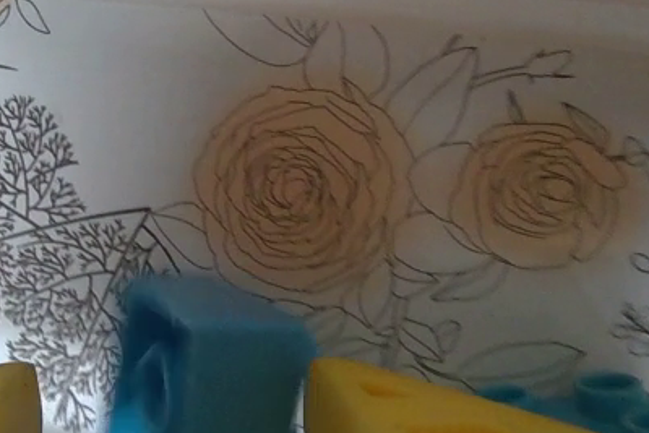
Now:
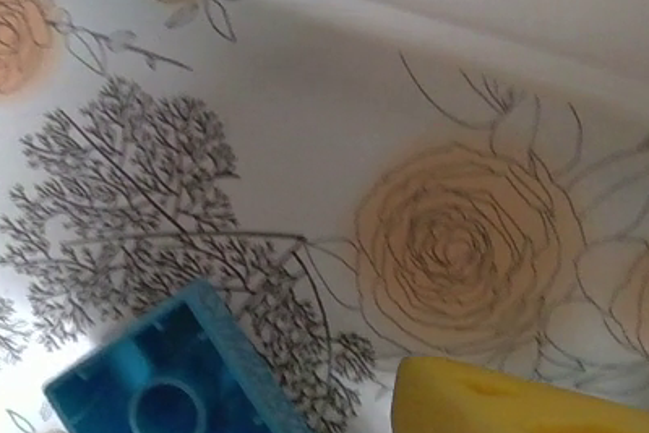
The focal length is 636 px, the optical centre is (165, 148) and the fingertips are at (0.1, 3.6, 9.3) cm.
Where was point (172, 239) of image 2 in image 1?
[29, 236]
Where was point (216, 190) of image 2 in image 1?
[59, 180]
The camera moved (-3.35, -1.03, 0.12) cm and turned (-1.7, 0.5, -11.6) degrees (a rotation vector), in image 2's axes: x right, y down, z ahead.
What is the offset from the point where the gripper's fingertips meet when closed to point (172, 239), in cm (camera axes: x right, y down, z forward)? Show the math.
In image 1: (29, 236)
Lens distortion: small
Corrected for the turn = (29, 236) rotated by (1.7, -0.5, 11.6) degrees = (11, 188)
Disparity in x = 11 - 172 = -161 px
Pixels from centre = 11 - 165 = -154 px
Depth = (focal length * move right - pixels from centre * move ahead) / disparity = (636 * (-3.35) - (-154) * 0.12) / (-161) = (-2130.6 - (-18.48)) / (-161) = -2112.12 / (-161) = 13.1 cm
Right of the camera = (x - centre x) * depth / focal length = (172 - 165) * 13.1 / 636 = 0.1 cm
Down from the camera = (y - centre y) * depth / focal length = (239 - 148) * 13.1 / 636 = 1.9 cm
Offset = (right, down, depth) - fingertips = (0.1, 1.9, 13.1) - (0.1, 3.6, 9.3) = (0.0, -1.7, 3.8) cm
If I closed now, would that point be between the fingertips? no
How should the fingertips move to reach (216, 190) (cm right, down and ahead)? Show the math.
In image 1: (59, 180)
Lens distortion: small
Corrected for the turn = (59, 180) rotated by (1.7, -0.5, 11.6) degrees = (51, 139)
Disparity in x = 51 - 216 = -165 px
Pixels from centre = 51 - 165 = -114 px
Depth = (focal length * move right - pixels from centre * move ahead) / disparity = (636 * (-3.35) - (-114) * 0.12) / (-165) = (-2130.6 - (-13.68)) / (-165) = -2116.92 / (-165) = 12.8 cm
Right of the camera = (x - centre x) * depth / focal length = (216 - 165) * 12.8 / 636 = 1.0 cm
Down from the camera = (y - centre y) * depth / focal length = (190 - 148) * 12.8 / 636 = 0.8 cm
Offset = (right, down, depth) - fingertips = (1.0, 0.8, 12.8) - (0.1, 3.6, 9.3) = (0.9, -2.8, 3.5) cm
If I closed now, would that point be between the fingertips? no
